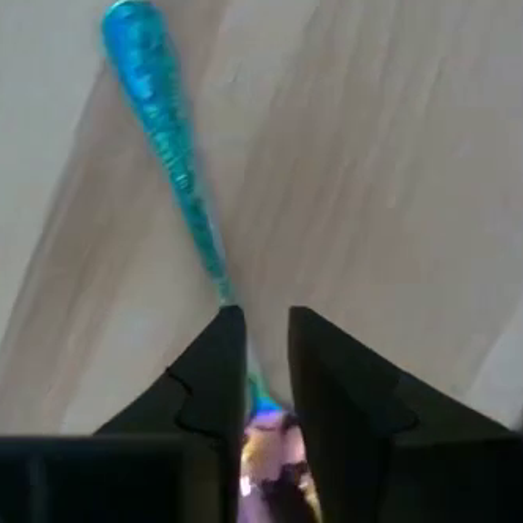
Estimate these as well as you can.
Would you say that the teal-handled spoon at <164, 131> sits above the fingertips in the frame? Yes.
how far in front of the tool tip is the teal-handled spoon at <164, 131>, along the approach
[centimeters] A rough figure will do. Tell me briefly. The axial distance from the jaws to the teal-handled spoon at <164, 131> is 4 cm.
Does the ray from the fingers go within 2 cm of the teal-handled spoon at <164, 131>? No
